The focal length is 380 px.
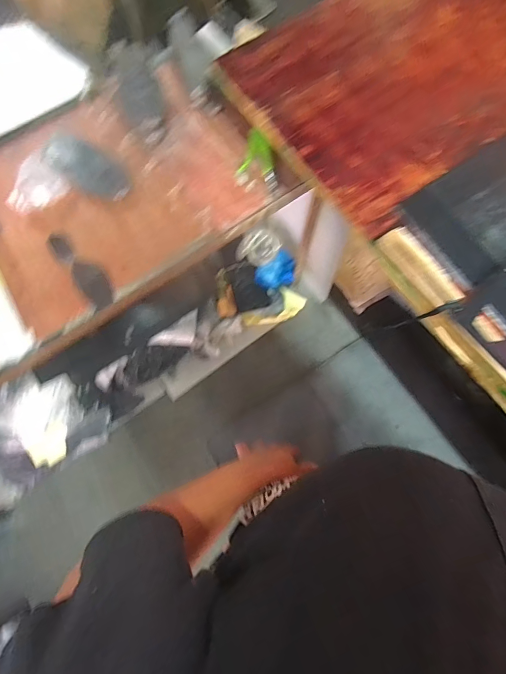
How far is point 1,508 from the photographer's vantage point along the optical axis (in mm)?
1140

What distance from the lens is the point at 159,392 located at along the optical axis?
122.4cm

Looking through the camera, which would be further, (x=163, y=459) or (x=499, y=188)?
(x=163, y=459)

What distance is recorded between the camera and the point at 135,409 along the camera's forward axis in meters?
1.211

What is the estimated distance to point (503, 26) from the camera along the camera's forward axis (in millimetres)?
654

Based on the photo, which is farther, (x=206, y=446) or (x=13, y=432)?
(x=206, y=446)

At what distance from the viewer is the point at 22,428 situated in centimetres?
107.1

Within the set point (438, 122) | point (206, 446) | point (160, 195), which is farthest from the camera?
point (206, 446)

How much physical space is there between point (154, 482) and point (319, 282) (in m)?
0.908

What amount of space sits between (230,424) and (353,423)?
422 millimetres

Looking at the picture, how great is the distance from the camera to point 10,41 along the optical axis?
4.069 ft

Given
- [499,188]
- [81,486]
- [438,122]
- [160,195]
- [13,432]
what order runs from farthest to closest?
[81,486] → [13,432] → [160,195] → [438,122] → [499,188]

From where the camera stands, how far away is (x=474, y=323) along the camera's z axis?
47.8cm

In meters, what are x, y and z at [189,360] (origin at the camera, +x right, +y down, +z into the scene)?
(-0.205, 0.075, 1.241)

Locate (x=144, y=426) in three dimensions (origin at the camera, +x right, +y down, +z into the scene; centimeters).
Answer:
(-36.5, 30.0, 128.6)

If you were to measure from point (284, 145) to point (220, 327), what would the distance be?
2.470 ft

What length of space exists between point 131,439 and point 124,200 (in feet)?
2.591

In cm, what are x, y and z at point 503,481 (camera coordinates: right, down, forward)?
(78.0, 45.2, 119.5)

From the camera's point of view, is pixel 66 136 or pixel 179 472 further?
pixel 179 472

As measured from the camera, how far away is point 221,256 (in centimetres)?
124.0

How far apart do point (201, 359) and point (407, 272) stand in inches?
33.34

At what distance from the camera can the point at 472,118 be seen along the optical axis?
2.048 ft

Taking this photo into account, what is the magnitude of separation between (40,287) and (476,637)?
2.645 ft
